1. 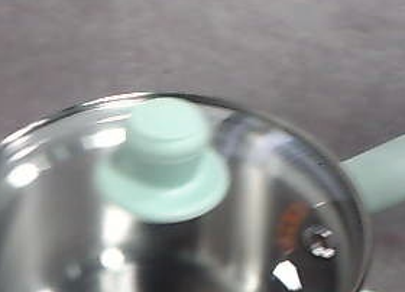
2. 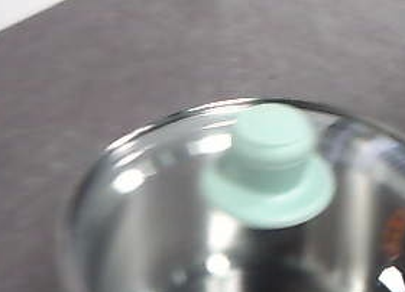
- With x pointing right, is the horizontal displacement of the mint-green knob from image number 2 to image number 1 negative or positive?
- Negative
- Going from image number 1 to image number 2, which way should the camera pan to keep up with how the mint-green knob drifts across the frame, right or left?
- Right
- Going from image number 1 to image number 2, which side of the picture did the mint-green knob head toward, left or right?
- Right
